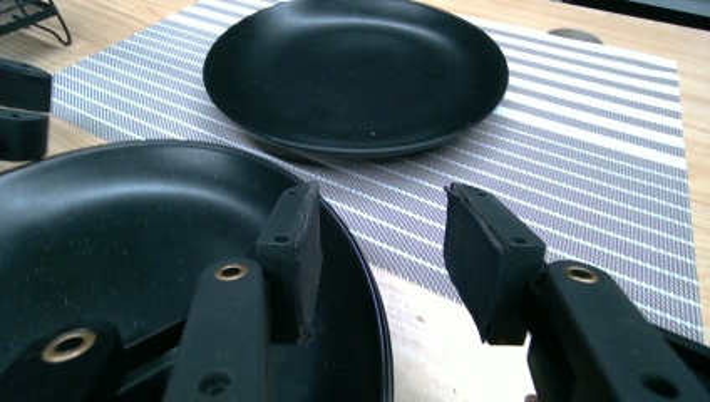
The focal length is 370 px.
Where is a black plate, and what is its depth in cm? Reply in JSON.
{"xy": [359, 77], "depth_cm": 27.3}
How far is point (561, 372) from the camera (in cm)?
6.3
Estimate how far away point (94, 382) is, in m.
0.048
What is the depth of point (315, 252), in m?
0.091
